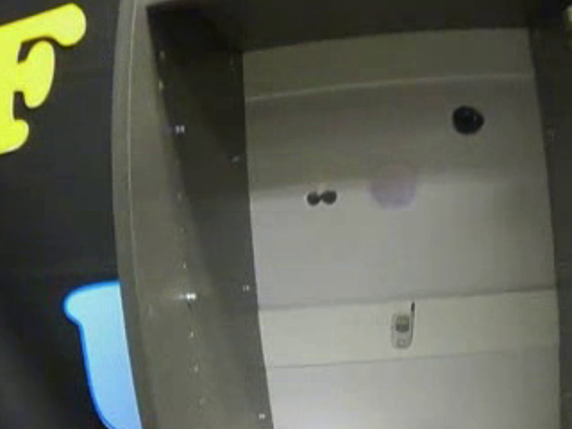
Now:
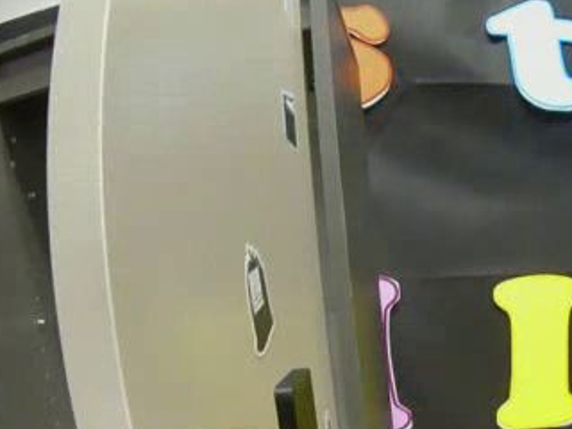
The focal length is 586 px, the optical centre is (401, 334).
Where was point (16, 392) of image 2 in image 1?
[167, 382]
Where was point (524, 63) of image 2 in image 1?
out of view
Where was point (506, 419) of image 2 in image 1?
out of view
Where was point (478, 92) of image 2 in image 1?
out of view
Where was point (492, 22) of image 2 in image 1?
out of view
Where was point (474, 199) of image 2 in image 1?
out of view
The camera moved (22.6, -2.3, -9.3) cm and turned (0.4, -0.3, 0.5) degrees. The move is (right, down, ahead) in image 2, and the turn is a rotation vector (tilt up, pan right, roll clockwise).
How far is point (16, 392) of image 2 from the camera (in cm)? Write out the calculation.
Match in image 1: (167, 382)
Lens distortion: too large to triangulate
Depth by eye ≈ 51.8 cm
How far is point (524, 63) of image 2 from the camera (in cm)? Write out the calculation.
Match in image 1: out of view, so can't triangulate
Depth by eye ≈ 93.8 cm
